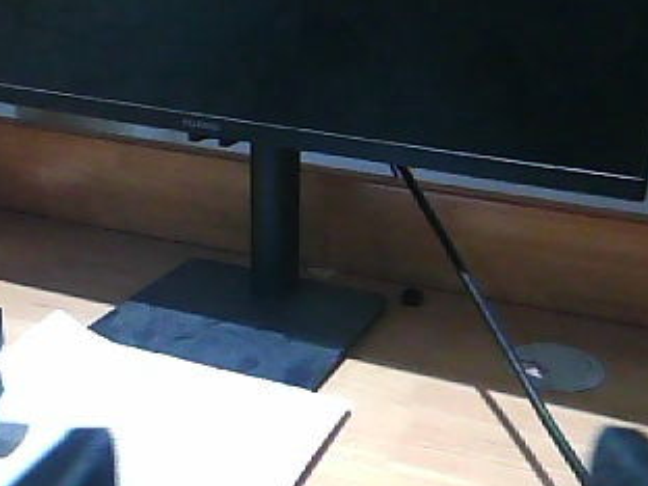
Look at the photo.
estimated 3D distance, pixel (190, 19) to pixel (622, 304)	36.8 centimeters
pixel (622, 304) camera range	74.6 centimeters
distance from pixel (335, 345) to pixel (183, 144)	26.0 centimeters
lens-to-pixel (183, 144) distance	86.4 centimeters
pixel (335, 345) distance from lens	69.3 centimeters
